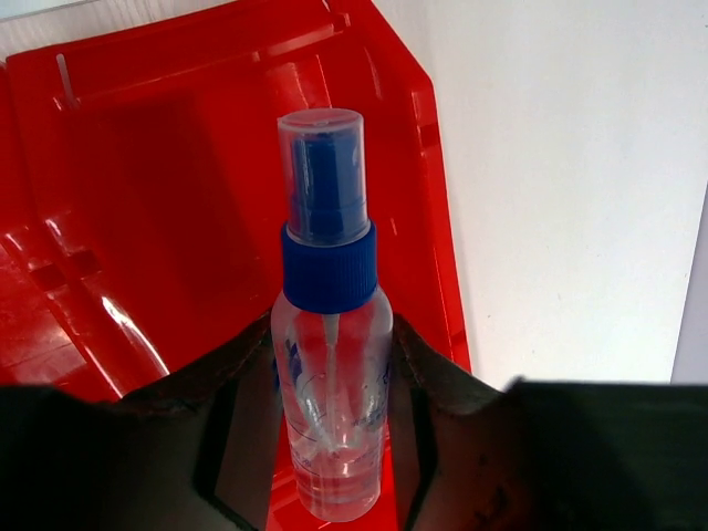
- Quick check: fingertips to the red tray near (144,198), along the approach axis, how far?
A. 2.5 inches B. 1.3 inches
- A. 2.5 inches
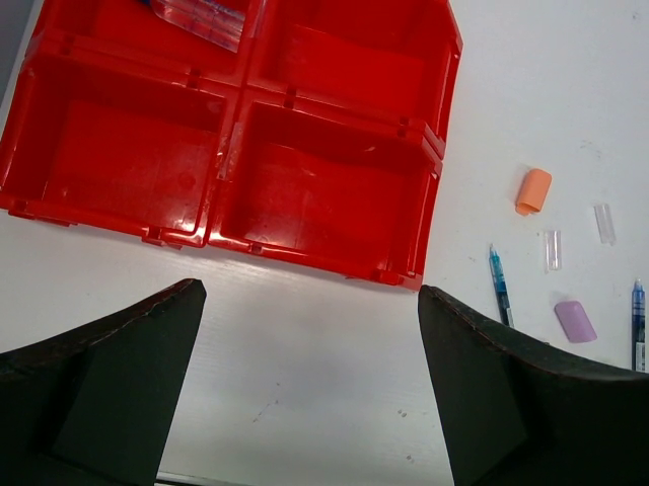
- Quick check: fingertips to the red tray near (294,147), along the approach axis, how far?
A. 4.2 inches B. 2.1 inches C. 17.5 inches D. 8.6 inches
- D. 8.6 inches
